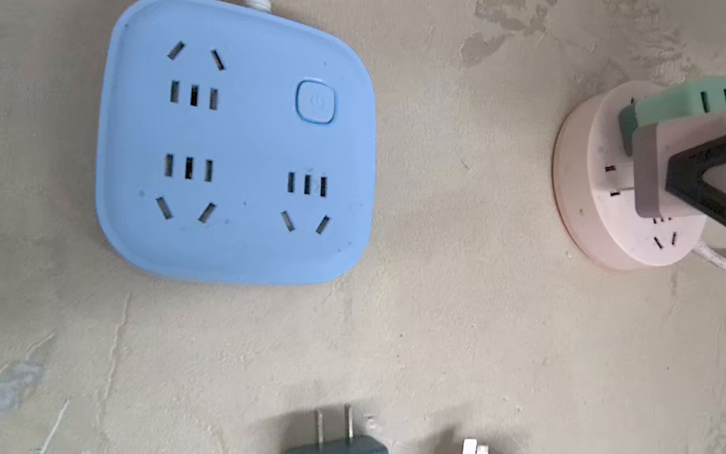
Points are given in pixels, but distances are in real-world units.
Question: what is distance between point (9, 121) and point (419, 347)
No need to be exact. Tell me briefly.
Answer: approx 174 mm

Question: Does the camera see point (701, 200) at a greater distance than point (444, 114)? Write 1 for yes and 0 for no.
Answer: 0

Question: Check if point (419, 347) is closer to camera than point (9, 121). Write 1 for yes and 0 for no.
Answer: 0

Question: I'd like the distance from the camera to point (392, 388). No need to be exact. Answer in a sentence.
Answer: Its depth is about 239 mm.

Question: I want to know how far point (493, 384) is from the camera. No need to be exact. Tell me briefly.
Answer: 257 mm, roughly.

